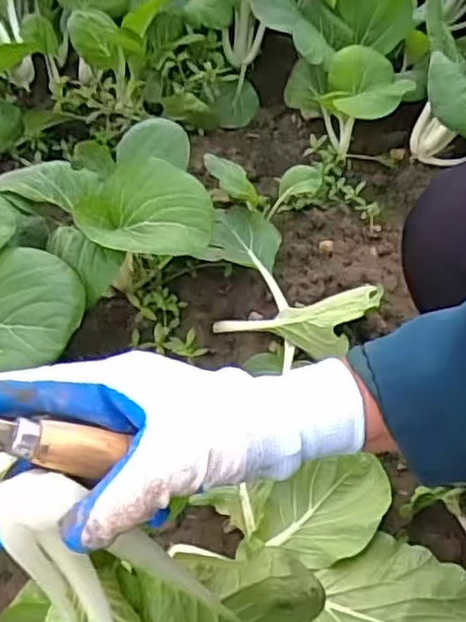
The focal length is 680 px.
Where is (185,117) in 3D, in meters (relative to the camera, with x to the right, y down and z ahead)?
(-0.080, -0.337, 1.216)

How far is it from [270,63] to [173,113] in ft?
0.737

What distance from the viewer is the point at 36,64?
132.6 cm

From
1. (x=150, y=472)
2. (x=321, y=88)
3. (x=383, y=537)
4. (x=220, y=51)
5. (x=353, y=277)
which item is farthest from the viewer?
(x=220, y=51)

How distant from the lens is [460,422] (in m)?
0.332

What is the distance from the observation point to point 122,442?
0.330m

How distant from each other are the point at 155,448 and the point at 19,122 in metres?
1.024

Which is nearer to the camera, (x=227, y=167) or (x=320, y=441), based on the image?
(x=320, y=441)

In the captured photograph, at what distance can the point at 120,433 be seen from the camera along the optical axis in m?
0.334

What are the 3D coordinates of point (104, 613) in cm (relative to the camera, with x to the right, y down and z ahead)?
(-6.2, 14.7, 33.9)

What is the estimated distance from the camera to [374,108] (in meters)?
1.013

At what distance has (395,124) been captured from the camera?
3.677 ft

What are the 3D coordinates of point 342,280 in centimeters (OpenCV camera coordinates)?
(15.5, -4.2, 94.6)

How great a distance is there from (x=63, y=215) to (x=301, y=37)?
19.73 inches

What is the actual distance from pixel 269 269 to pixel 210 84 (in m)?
0.422

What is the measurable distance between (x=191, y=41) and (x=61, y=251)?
0.554 m

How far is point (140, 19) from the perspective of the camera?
1.211m

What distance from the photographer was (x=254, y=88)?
1.290 meters

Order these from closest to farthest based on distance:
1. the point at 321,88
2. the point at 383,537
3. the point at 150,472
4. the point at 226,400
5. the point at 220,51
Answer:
1. the point at 150,472
2. the point at 226,400
3. the point at 383,537
4. the point at 321,88
5. the point at 220,51

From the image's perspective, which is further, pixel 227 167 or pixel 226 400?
pixel 227 167

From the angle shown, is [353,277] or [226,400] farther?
[353,277]

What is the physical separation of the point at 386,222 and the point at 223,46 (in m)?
0.512

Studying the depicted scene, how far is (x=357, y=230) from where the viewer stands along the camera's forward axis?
3.297ft
